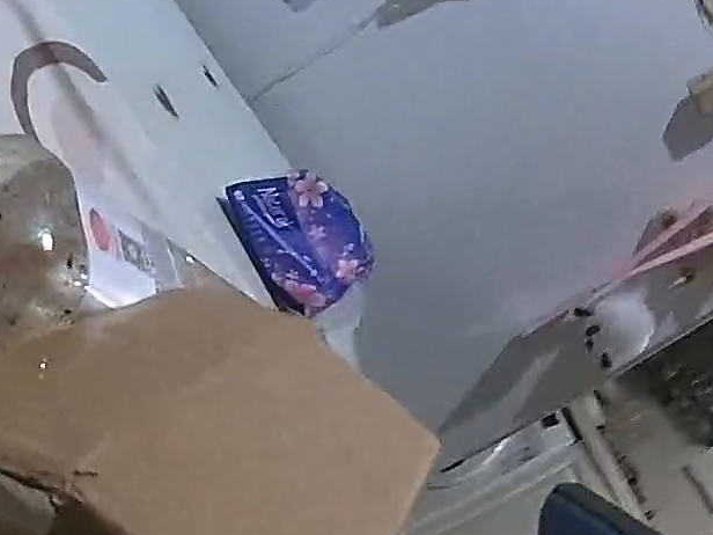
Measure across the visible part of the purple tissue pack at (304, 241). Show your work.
Actual size ≈ 10.2 cm
Edge pixels: (269, 178), (339, 303)
Size in pixels = √((339 - 269)² + (303 - 178)²) = 143 px
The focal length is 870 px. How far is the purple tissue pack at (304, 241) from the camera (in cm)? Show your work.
Distance from the camera = focal length × actual size / size in pixels = 870 × 10.2 / 143 = 62.1 cm
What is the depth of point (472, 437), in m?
1.161
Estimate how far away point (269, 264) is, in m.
0.603
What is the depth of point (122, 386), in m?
0.162
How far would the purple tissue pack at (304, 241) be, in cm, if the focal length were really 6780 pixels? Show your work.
Distance from the camera = focal length × actual size / size in pixels = 6780 × 10.2 / 143 = 483.6 cm
